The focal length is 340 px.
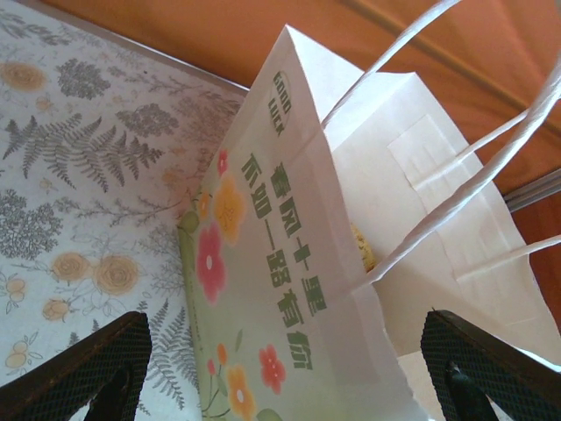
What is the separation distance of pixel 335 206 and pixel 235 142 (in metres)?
0.120

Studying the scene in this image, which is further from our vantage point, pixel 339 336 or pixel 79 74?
pixel 79 74

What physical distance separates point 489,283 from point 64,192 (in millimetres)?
383

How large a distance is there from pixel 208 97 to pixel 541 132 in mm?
662

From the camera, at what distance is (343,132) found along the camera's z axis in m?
0.287

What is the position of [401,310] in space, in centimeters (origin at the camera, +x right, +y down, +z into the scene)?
(9.3, 7.9, 26.6)

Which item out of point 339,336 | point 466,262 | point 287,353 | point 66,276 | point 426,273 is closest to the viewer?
point 339,336

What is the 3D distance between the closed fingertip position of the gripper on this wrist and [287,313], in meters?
0.098

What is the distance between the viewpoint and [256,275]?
0.727ft

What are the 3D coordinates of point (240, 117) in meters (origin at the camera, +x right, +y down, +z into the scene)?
(-0.028, -0.064, 0.238)

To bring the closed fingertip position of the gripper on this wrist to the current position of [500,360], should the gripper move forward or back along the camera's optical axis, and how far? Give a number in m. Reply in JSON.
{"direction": "back", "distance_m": 0.032}

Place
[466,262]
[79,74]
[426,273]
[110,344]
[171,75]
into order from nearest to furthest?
[110,344] → [466,262] → [426,273] → [79,74] → [171,75]

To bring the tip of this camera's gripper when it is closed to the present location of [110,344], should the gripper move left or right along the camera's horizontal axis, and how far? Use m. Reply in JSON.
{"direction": "left", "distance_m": 0.039}

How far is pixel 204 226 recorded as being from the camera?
0.993 feet

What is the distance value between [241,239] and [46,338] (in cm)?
19.8

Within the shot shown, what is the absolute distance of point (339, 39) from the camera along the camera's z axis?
51.8 centimetres

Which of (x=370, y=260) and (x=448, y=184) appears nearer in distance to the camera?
(x=448, y=184)

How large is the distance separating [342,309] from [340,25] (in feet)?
1.558

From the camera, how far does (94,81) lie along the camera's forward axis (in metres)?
0.421

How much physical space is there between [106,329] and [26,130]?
37.4 centimetres

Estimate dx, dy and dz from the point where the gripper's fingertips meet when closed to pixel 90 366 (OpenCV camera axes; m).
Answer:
(-0.040, -0.002, -0.028)

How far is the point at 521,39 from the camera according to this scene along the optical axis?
1.705 ft

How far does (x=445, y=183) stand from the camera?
0.244 metres

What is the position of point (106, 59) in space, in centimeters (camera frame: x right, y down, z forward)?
(-23.0, -19.8, 44.6)

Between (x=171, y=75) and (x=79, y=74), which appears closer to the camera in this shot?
(x=79, y=74)

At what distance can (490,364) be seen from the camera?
2.59 inches

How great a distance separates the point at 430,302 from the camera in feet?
0.817
